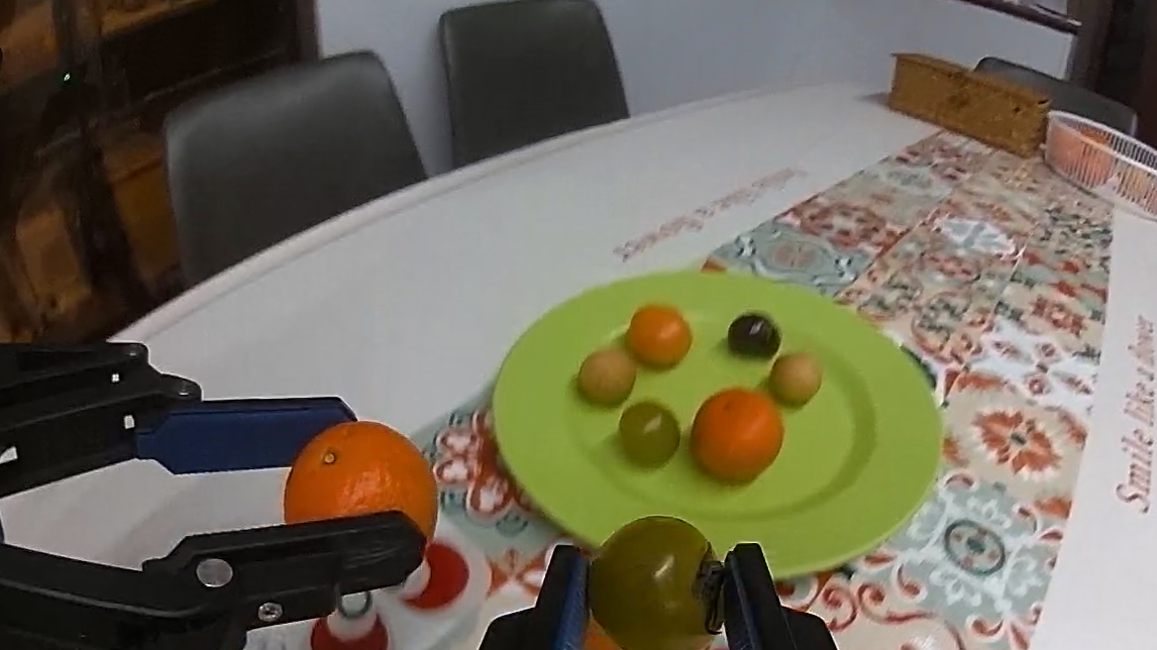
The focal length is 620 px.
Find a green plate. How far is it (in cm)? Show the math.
Pixel: (857, 462)
Edge pixels: (496, 379), (938, 457)
Size in the image = √((938 − 496)² + (457 − 379)²) = 449 px
Real size ≈ 21.5 cm
Depth = focal length × real size ÷ size in the image = 620 × 21.5 ÷ 449 = 29.7 cm
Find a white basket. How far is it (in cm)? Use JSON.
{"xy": [1103, 161], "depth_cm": 65.9}
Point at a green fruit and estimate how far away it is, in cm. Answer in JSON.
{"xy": [649, 571], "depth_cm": 11.1}
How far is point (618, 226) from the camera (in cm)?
48.4
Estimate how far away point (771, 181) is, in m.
0.582
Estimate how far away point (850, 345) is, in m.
0.340
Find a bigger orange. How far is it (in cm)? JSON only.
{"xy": [357, 466], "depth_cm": 12.3}
